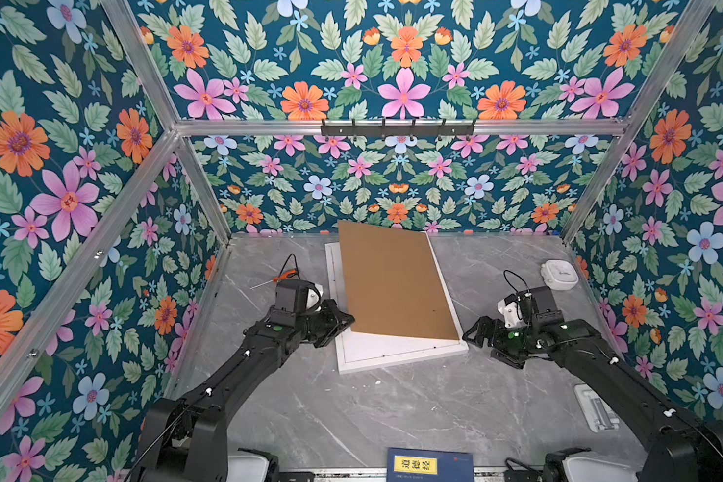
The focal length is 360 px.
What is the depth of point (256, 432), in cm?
83.3
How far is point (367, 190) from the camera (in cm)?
112.4
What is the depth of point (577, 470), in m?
0.63
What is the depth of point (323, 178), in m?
1.08
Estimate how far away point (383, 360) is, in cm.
91.8
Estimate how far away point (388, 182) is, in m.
1.10
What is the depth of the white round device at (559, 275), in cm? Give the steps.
Real size ≈ 11.7 cm
Opposite edges: (540, 275), (578, 275)
Apparent size = 578 - 540 = 38 px
Distance from the camera = focal length * real size / apparent size = 360 * 11.7 / 38 = 110.8 cm
